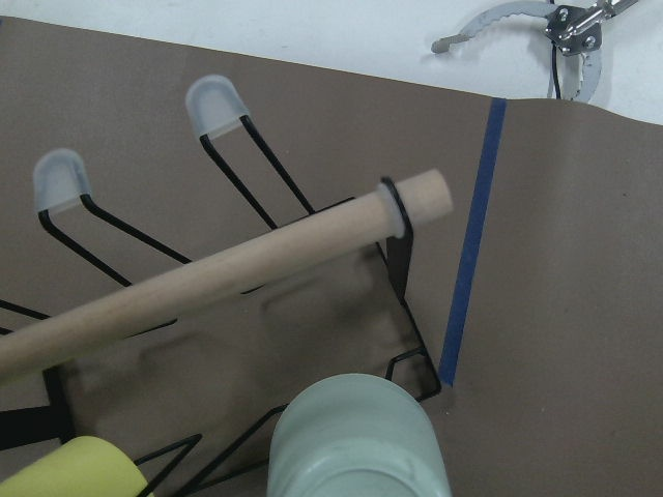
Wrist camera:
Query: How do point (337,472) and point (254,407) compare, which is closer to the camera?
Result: Point (337,472).
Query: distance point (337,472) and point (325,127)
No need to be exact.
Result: 10 in.
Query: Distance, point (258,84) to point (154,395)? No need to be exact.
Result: 9 in.
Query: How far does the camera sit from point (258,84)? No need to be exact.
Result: 14 in.
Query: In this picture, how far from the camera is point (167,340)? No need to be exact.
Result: 12 in.
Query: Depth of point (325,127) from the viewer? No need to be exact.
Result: 13 in.
